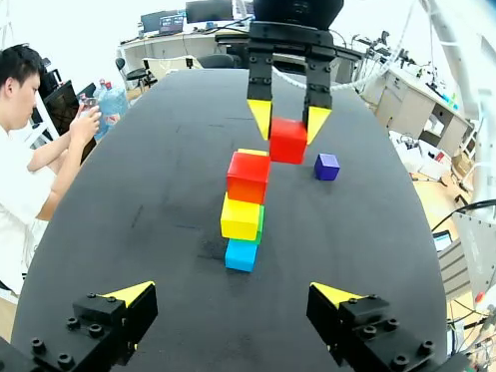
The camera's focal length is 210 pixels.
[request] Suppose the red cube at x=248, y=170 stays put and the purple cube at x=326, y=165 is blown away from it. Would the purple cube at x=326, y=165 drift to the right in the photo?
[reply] Yes
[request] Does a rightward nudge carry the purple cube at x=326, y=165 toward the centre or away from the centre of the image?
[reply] Away from the centre
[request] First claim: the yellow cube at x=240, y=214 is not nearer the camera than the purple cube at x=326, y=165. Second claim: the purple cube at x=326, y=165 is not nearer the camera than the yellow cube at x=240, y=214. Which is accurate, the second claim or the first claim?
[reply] The second claim
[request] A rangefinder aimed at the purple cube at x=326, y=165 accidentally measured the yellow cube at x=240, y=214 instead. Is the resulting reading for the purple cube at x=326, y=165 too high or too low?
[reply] Too low
